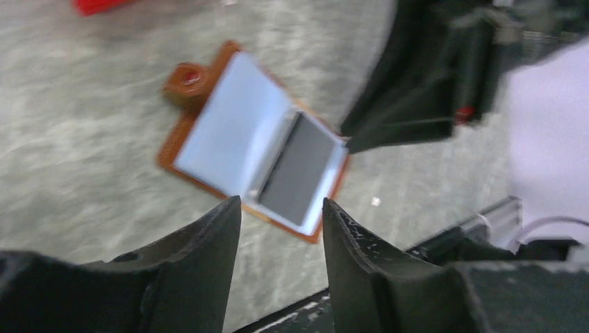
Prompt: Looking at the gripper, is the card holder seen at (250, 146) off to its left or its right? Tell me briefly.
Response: Left for the card holder seen at (250, 146).

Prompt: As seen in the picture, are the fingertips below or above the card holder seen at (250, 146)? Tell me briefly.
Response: The fingertips appear below the card holder seen at (250, 146) in the picture.

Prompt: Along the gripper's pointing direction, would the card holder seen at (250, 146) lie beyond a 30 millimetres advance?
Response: yep

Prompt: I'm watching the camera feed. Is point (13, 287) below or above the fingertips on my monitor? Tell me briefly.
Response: In the 2D image, point (13, 287) is below the fingertips.

